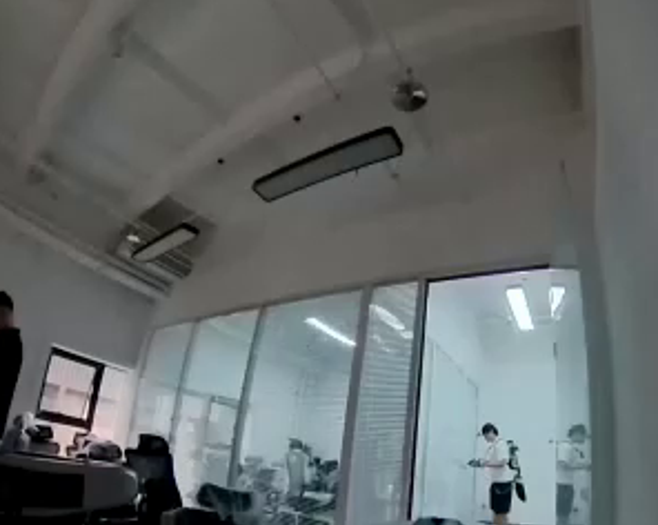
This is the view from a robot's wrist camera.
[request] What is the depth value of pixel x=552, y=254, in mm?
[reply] Close to 1798 millimetres.
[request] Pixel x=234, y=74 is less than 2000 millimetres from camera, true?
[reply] No.
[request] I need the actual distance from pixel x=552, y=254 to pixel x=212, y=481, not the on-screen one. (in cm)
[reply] Just about 327 centimetres.
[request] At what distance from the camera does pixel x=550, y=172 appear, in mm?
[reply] Close to 2130 millimetres.
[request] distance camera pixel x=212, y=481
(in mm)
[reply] I'd say 2649 millimetres.
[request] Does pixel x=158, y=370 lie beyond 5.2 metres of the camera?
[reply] No.
